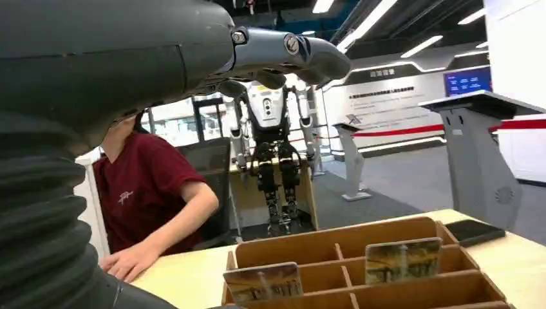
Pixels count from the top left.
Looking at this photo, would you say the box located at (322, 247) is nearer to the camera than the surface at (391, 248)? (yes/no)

No

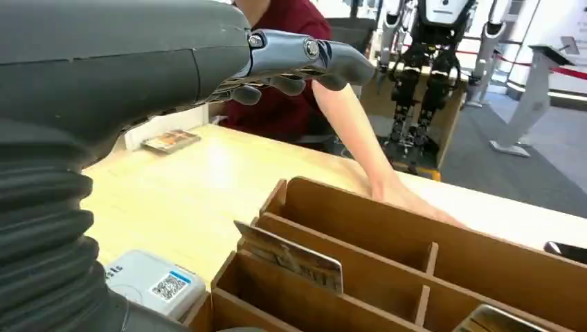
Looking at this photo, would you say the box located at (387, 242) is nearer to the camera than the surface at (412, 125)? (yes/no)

Yes

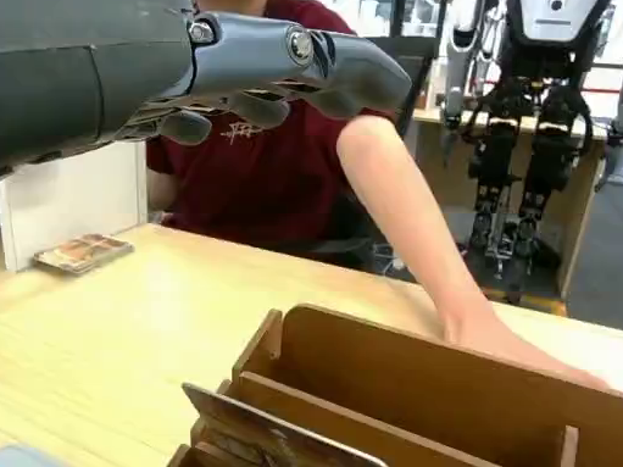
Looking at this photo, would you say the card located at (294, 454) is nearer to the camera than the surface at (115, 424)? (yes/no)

Yes

